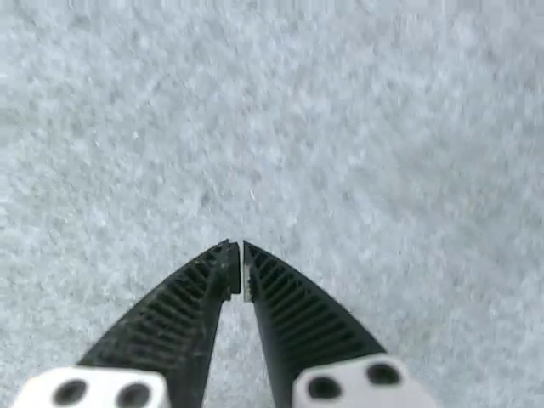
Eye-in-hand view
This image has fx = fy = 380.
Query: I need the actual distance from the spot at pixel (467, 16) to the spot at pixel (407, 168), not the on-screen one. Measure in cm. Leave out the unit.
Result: 9.2
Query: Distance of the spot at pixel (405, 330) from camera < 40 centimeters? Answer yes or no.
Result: Yes
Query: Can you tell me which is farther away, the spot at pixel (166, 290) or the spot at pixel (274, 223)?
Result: spot at pixel (274, 223)
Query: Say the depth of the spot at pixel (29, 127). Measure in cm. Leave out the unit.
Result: 22.5
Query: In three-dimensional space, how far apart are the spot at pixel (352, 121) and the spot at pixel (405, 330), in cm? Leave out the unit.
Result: 15.1
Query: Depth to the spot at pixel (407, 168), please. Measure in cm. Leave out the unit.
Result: 24.2
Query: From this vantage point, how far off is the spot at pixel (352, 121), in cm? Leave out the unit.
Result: 23.3
